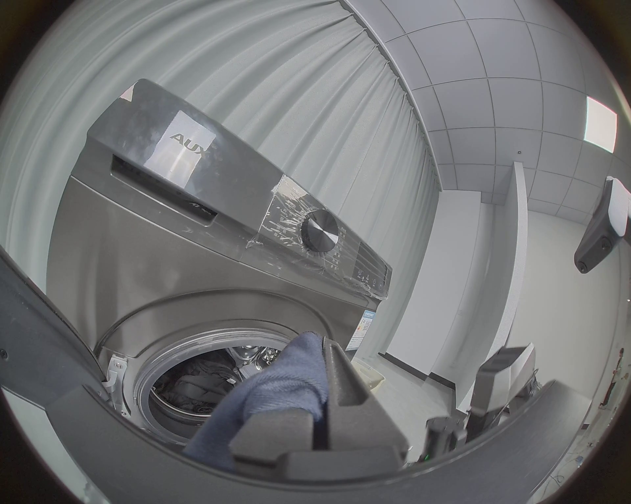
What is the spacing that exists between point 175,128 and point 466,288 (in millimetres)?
3048

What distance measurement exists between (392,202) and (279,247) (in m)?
1.48

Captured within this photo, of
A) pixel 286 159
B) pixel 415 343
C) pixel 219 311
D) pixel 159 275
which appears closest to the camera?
pixel 159 275

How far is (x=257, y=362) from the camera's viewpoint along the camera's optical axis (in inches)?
21.72

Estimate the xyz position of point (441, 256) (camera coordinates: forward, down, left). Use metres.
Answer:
(2.260, 0.079, -1.962)

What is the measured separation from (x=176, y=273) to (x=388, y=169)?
154.4cm

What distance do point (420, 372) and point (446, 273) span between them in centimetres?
149.0

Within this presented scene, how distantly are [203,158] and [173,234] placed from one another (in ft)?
0.26

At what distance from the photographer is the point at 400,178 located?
1.44m

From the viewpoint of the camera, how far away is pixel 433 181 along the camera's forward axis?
2262mm

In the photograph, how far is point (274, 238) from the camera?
7.73 inches

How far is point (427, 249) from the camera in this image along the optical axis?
7.957ft

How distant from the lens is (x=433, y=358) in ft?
5.95

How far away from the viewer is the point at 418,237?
206.6cm

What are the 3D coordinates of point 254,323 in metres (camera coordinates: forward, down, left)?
(0.222, 0.101, 0.083)

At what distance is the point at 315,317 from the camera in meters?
0.28

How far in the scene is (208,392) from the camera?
0.31m

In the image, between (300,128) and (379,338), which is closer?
(300,128)

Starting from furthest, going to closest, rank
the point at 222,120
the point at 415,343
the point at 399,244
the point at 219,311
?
the point at 415,343, the point at 399,244, the point at 222,120, the point at 219,311

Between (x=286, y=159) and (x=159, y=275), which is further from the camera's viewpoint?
(x=286, y=159)

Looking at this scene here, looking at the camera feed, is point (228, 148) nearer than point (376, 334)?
Yes

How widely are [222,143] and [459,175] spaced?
325.3 centimetres

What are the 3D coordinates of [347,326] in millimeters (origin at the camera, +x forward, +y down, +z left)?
(348, 163, -72)
